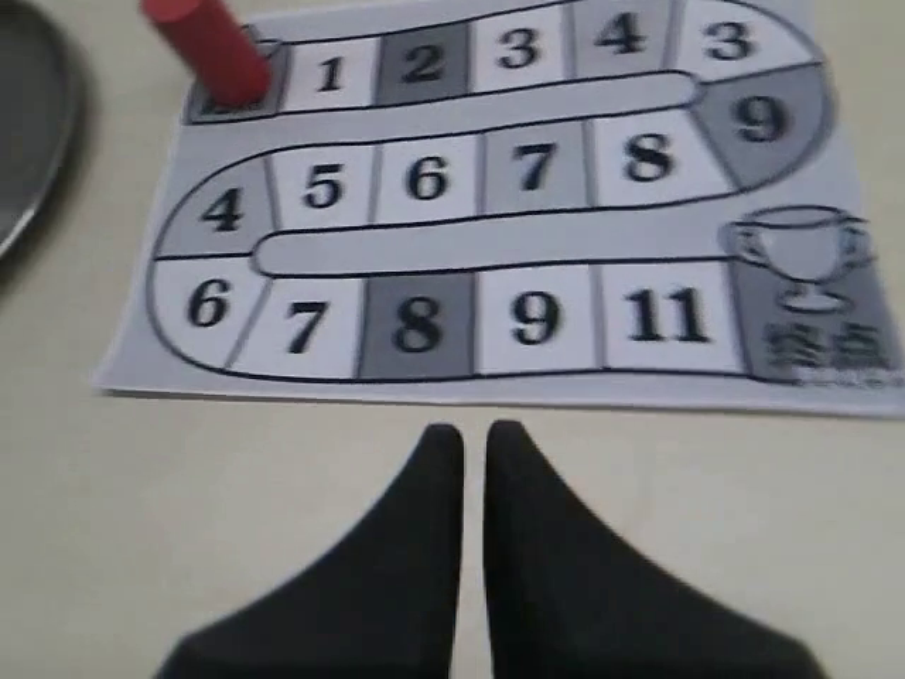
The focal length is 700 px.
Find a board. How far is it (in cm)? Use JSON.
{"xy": [501, 201], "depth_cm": 28.7}
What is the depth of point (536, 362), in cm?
25.2
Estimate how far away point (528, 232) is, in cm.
27.8
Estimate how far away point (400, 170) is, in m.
0.306
